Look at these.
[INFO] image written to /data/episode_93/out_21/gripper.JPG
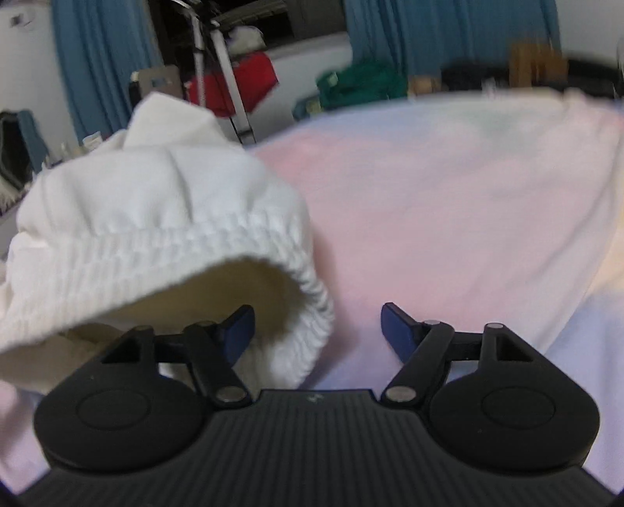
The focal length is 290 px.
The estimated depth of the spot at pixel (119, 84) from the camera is 134 cm.
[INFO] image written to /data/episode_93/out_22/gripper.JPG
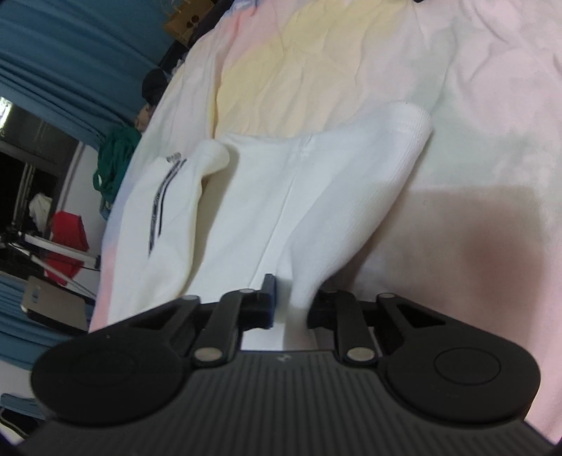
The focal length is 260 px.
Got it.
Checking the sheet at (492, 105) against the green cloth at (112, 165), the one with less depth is the sheet.
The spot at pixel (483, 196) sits 11 cm from the camera.
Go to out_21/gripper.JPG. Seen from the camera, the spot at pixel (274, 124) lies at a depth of 156 cm.
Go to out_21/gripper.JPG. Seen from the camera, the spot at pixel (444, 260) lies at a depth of 19 cm.
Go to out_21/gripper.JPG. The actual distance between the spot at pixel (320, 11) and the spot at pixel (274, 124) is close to 75 cm.
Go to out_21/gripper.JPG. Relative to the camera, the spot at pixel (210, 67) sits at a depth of 94 cm.
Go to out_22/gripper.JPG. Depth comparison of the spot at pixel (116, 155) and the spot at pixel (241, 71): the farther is the spot at pixel (116, 155).
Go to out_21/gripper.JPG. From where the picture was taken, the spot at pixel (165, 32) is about 138 cm away.
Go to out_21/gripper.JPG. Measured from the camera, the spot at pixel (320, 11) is 126 cm away.
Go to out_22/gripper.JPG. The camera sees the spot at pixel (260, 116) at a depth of 27 cm.
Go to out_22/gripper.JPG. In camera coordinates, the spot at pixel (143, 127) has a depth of 122 cm.
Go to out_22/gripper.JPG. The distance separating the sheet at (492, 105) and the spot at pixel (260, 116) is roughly 23 cm.
